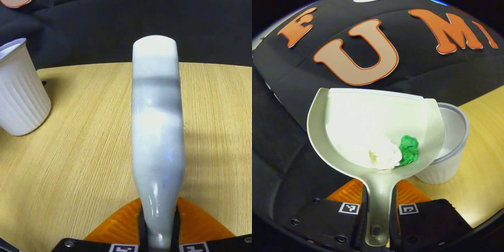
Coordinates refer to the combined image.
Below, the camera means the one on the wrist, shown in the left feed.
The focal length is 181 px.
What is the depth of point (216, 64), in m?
0.535
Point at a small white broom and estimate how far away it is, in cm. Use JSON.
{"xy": [157, 123], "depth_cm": 11.7}
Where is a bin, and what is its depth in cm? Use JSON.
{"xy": [7, 87], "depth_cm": 27.5}
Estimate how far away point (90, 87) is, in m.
0.489
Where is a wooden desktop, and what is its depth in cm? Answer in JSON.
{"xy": [242, 163], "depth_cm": 28.8}
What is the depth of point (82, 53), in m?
0.567
